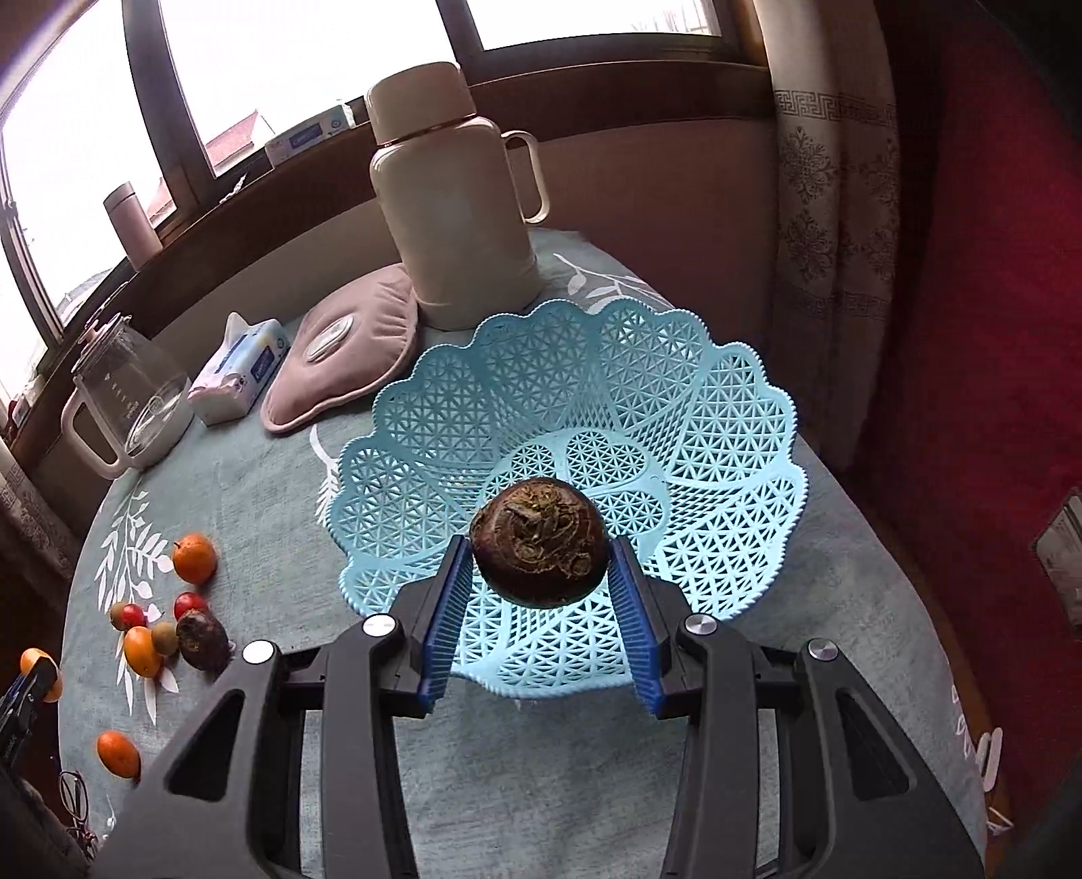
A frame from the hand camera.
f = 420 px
Grasp planning: width of the dark brown fruit at (539, 550)?
(A) 2.0 cm
(B) 3.7 cm
(C) 1.1 cm
B
From this vantage point, how far off is the thermos at (460, 203)?
(A) 15.6 cm
(B) 28.9 cm
B
what is distance of the dark brown fruit at (539, 550) to the camera
(A) 10.4 cm
(B) 5.2 cm
A
Give the depth of the light blue lattice basket at (711, 420) relative to the camera.
(A) 9.8 cm
(B) 19.9 cm
B
